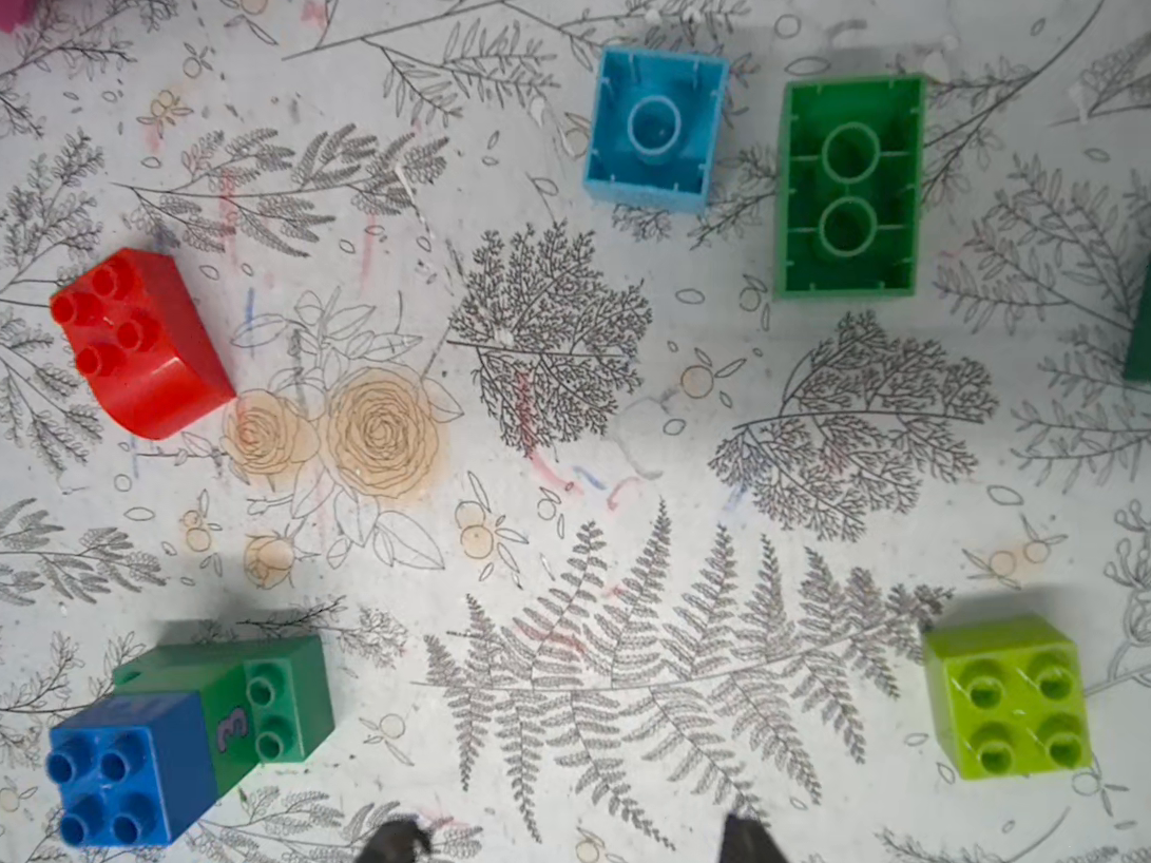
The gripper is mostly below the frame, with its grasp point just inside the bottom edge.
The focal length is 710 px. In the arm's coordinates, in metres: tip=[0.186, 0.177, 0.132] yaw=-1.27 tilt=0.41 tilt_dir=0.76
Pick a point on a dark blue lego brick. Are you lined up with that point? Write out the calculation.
Dark blue lego brick: pixel (130, 755)
Where the gripper would land: (648, 594)
Error right in the picture ≈ -0.126 m
Error up in the picture ≈ -0.030 m
Picture right, in the arm's axes = (cos(yaw), sin(yaw)) = (cos(-1.27), sin(-1.27)) = (0.296, -0.955)
Picture up, in the arm's axes = (-sin(yaw), cos(yaw)) = (0.955, 0.296)
Move = error right × picture right + error up × picture up = -0.126 × (0.296, -0.955) + (-0.030) × (0.955, 0.296) = (-0.066, 0.111) m
Target = tip + move = (0.186, 0.177) + (-0.066, 0.111) = (0.120, 0.288) m
Distance to move = √((-0.066)² + 0.111²) = 0.129 m
Lined up (within 0.02 m)? 0.129 ≥ 0.02, so no
